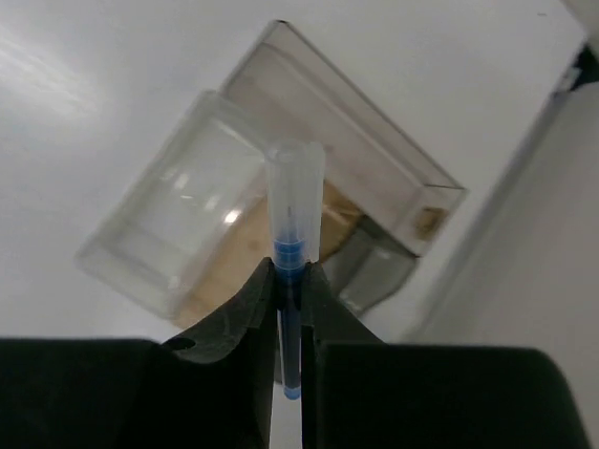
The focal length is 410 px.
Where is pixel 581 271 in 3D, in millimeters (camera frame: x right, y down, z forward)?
(271, 45, 388)

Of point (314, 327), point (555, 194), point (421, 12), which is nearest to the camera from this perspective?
point (314, 327)

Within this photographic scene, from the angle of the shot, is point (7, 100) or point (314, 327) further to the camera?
point (7, 100)

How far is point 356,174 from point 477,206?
0.159m

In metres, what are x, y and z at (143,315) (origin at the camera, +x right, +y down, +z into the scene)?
(-0.141, 0.082, 0.375)

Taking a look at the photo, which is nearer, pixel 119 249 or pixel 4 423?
pixel 4 423

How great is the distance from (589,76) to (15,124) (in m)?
0.627

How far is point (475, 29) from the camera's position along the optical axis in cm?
42.6

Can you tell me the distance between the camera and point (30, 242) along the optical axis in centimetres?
33.7

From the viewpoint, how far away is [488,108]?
447 mm

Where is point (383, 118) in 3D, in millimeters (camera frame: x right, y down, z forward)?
(85, -107, 411)

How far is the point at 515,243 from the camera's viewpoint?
470 mm

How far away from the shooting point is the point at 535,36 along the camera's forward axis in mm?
449

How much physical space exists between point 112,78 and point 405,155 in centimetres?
28.3

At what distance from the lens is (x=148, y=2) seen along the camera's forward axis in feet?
1.090

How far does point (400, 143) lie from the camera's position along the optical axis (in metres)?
0.422

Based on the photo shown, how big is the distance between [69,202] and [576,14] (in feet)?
1.868

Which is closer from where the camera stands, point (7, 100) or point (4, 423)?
point (4, 423)

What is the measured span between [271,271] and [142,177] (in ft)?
0.868

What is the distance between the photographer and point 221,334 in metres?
0.081

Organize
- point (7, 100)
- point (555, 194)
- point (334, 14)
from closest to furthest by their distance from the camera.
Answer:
point (7, 100) < point (334, 14) < point (555, 194)

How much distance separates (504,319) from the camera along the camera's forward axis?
0.429m

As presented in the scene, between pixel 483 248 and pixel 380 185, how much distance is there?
0.547 feet
